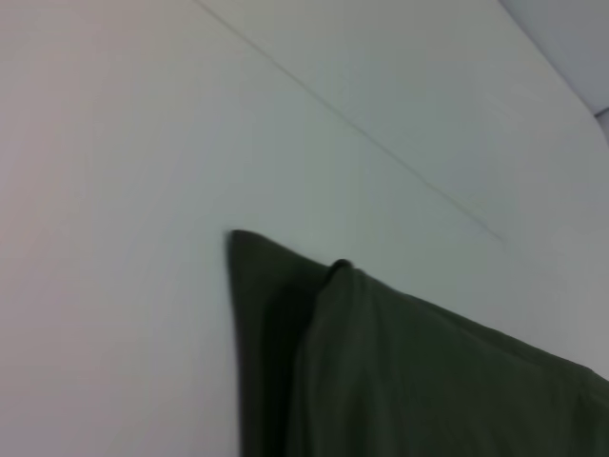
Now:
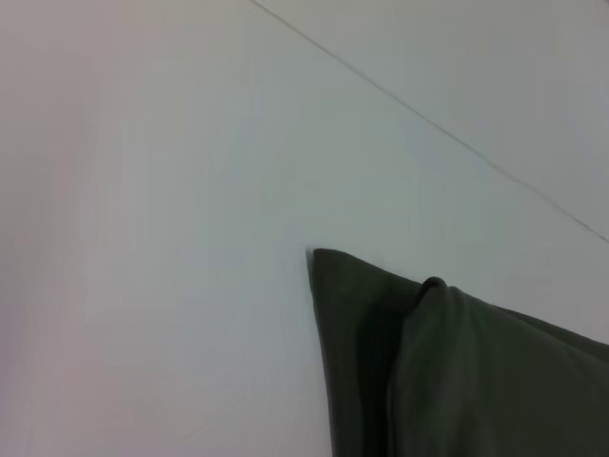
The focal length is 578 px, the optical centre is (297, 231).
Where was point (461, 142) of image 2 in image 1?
[374, 141]
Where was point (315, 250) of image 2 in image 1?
[233, 231]
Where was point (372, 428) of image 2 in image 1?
[278, 395]
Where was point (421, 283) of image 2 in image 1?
[329, 265]
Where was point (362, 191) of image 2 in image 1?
[279, 180]
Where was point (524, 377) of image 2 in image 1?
[418, 354]
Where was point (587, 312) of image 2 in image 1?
[479, 301]
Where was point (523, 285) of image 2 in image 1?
[423, 274]
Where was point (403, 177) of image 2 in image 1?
[319, 170]
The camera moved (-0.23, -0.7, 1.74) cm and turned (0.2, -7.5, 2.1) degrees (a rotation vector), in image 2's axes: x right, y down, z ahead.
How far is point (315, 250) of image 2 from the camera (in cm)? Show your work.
Match in image 1: (233, 231)
Lens distortion: small
Corrected for the turn = (233, 231) rotated by (-0.2, 7.5, -2.1) degrees = (309, 234)
Parallax in y = 234 − 250 = -16 px
Pixels from centre = 234 − 231 = 3 px
Depth = (focal length × move down − pixels from centre × move ahead) / parallax = (578 × (-0.7) − 3 × 1.74) / (-16) = (-404.6 − 5.22) / (-16) = -409.82 / (-16) = 25.6 cm
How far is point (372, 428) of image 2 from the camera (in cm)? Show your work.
Match in image 1: (278, 395)
Lens distortion: small
Corrected for the turn = (278, 395) rotated by (-0.2, 7.5, -2.1) degrees = (360, 397)
Parallax in y = 397 − 428 = -31 px
Pixels from centre = 397 − 231 = 166 px
Depth = (focal length × move down − pixels from centre × move ahead) / parallax = (578 × (-0.7) − 166 × 1.74) / (-31) = (-404.6 − 288.84) / (-31) = -693.44 / (-31) = 22.4 cm
